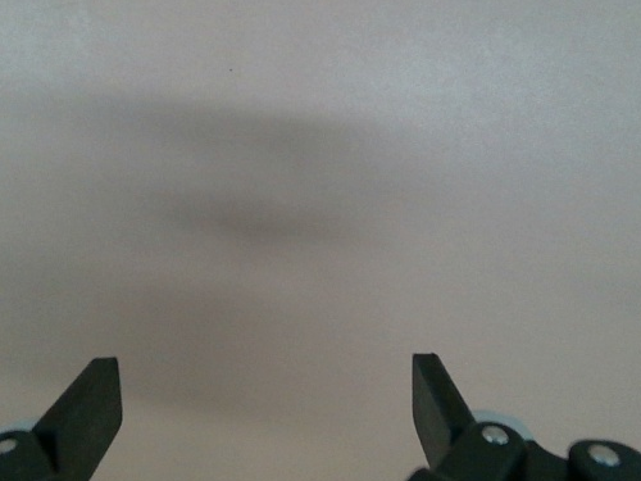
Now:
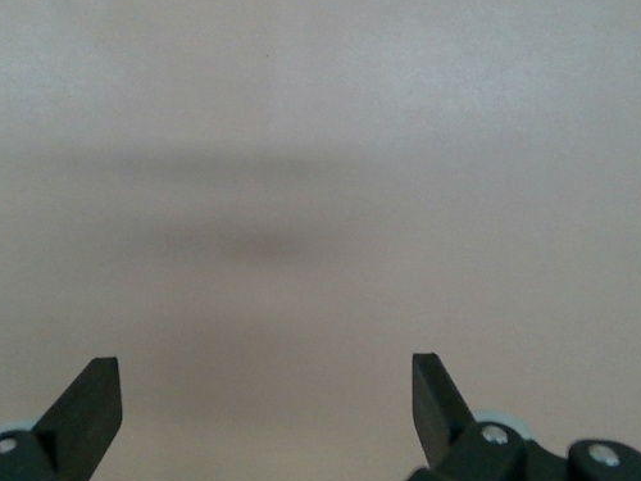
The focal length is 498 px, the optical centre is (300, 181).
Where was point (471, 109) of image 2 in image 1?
[468, 166]
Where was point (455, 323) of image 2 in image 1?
hidden
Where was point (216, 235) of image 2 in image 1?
[145, 275]
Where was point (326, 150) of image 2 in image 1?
[286, 193]
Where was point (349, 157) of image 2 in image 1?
[313, 204]
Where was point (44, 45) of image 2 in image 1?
out of view
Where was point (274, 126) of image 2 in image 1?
[228, 155]
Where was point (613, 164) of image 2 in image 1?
[632, 255]
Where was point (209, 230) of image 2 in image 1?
[138, 268]
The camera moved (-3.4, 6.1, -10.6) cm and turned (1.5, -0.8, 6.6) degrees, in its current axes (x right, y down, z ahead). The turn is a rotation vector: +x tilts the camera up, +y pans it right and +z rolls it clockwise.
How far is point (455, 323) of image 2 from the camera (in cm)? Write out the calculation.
Same point in image 1: hidden, so can't triangulate
Estimated depth ≈ 58.4 cm
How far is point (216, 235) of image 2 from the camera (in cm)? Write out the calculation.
Same point in image 1: (145, 275)
Lens distortion: small
Without the rotation = (145, 275) rotated by (-1.5, 0.8, -6.6) degrees = (164, 305)
Shift in y = 305 - 235 = 70 px
Pixels from centre = 305 - 181 = 124 px
Depth = (focal length · move down - pixels from centre · move ahead) / shift = (498 · 6.1 - 124 · (-10.6)) / 70 = (3037.8 - (-1314.4)) / 70 = 4352.2 / 70 = 62.2 cm
